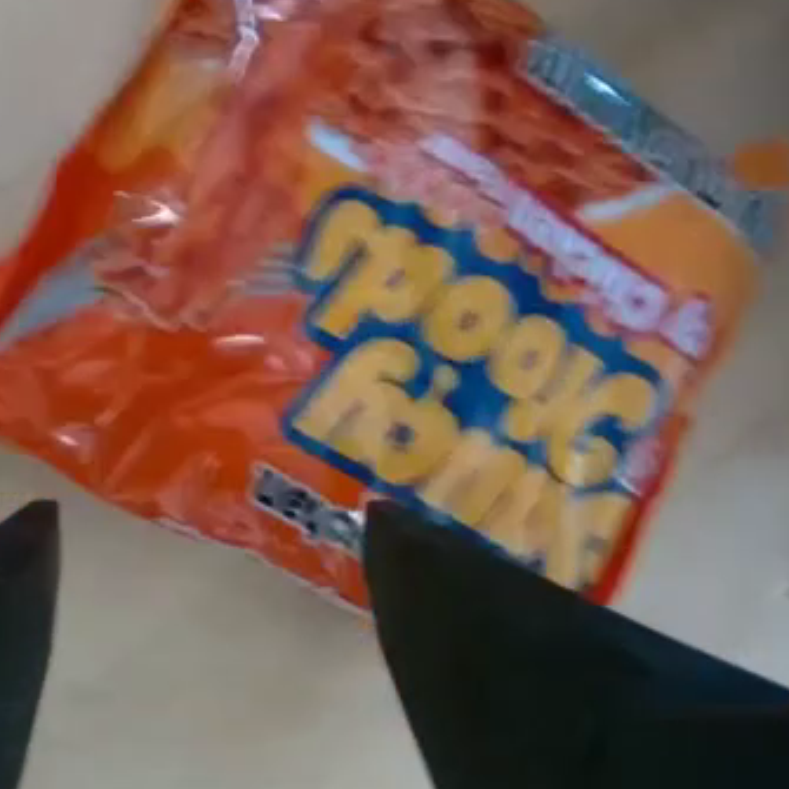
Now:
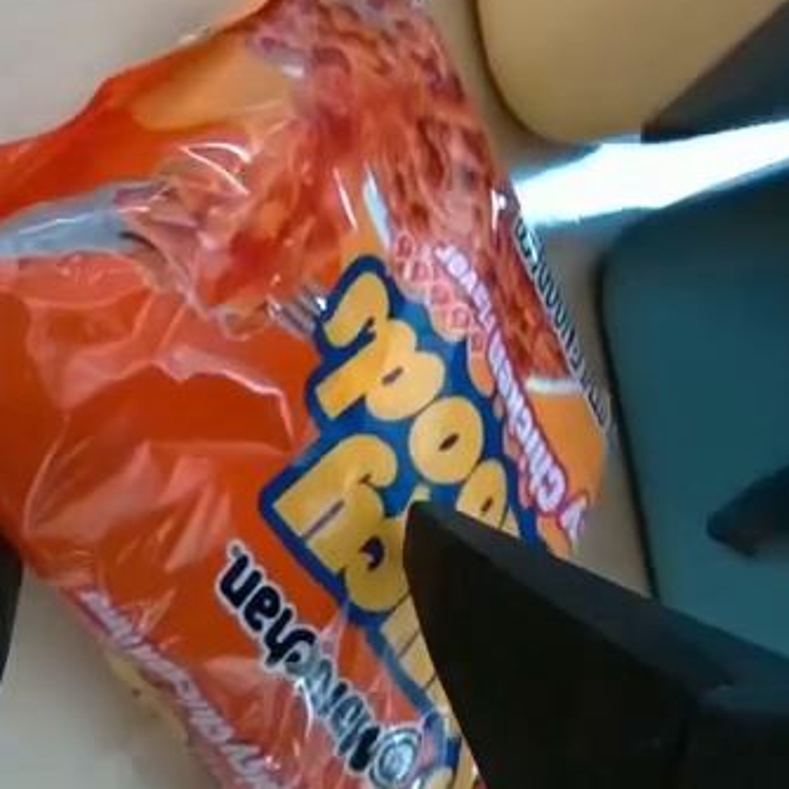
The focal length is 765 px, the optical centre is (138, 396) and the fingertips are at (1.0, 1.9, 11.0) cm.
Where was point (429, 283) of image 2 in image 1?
[418, 178]
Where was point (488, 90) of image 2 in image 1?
out of view
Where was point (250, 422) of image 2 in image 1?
[248, 376]
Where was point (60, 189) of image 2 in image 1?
[58, 253]
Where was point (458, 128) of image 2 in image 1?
[419, 8]
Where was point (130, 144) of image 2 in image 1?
[97, 194]
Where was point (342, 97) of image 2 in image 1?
[261, 72]
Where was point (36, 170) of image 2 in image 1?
[40, 242]
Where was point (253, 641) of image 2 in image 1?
[291, 526]
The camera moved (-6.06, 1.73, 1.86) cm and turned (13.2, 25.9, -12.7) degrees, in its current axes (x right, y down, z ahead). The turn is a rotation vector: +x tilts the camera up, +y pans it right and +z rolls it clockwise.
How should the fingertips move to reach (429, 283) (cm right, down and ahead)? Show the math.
Match in image 1: (418, 178)
Lens distortion: small
Corrected for the turn = (418, 178) rotated by (-13.2, -25.9, 12.7) degrees = (77, 392)
Shift in x = 77 − 429 = -352 px
Pixels from centre = 77 − 138 = -61 px
Depth = (focal length × move right − pixels from centre × move ahead) ÷ shift = (765 × (-6.06) − (-61) × 1.86) ÷ (-352) = (-4635.9 − (-113.46)) ÷ (-352) = -4522.44 ÷ (-352) = 12.8 cm
Right of the camera = (x − centre x) × depth ÷ focal length = (429 − 138) × 12.8 ÷ 765 = 4.9 cm
Down from the camera = (y − centre y) × depth ÷ focal length = (283 − 396) × 12.8 ÷ 765 = -1.9 cm
From the fingertips = (right, down, depth) − fingertips = (4.9, -1.9, 12.8) − (1.0, 1.9, 11.0) = (3.9, -3.8, 1.8) cm
Would the fingertips close on that exact spot? no
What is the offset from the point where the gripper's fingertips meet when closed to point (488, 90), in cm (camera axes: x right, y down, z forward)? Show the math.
Match in image 1: out of view, so can't triangulate
Depth by eye ≈ 21.7 cm
Right of the camera = (x − centre x) × depth ÷ focal length = (488 − 138) × 21.7 ÷ 765 = 9.9 cm
Down from the camera = (y − centre y) × depth ÷ focal length = (90 − 396) × 21.7 ÷ 765 = -8.7 cm
From the fingertips = (right, down, depth) − fingertips = (9.9, -8.7, 21.7) − (1.0, 1.9, 11.0) = (8.9, -10.6, 10.7) cm
Would the fingertips close on that exact spot? no
